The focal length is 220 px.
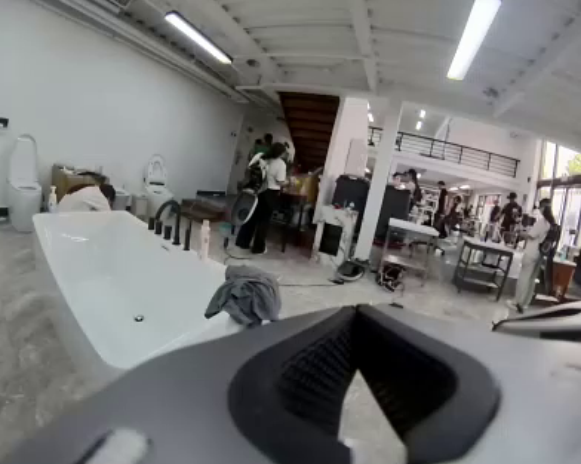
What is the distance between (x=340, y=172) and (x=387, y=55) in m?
2.267

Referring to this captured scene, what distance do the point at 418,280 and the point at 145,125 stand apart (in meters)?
4.875

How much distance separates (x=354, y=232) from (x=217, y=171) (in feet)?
11.227

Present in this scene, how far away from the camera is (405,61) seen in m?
2.027

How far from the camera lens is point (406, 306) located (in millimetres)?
2131

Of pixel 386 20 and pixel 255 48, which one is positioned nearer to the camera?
pixel 386 20

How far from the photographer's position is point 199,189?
15.560 feet

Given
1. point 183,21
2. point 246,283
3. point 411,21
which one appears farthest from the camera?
point 183,21

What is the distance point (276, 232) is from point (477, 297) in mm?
3300

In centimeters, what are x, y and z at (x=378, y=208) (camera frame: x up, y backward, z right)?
(33.3, -306.9, 127.5)

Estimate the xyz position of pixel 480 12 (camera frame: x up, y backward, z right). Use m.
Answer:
(1.517, -0.719, 1.220)

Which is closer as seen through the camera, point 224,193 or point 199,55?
point 199,55

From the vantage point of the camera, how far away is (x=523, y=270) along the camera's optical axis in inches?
77.90

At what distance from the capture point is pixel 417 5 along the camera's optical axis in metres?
1.137

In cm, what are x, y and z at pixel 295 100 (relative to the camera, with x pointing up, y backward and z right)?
(254.8, -393.7, 0.4)

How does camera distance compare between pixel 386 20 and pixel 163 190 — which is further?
pixel 163 190

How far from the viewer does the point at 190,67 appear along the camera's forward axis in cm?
303.3

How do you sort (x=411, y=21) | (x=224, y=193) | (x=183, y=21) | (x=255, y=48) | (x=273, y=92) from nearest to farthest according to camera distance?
(x=411, y=21) → (x=183, y=21) → (x=255, y=48) → (x=273, y=92) → (x=224, y=193)

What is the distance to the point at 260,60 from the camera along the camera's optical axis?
110.74 inches

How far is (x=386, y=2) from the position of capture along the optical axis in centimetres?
125.1

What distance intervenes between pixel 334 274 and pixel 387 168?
171.0cm

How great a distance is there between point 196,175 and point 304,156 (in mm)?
2481

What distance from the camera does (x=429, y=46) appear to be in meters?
1.600
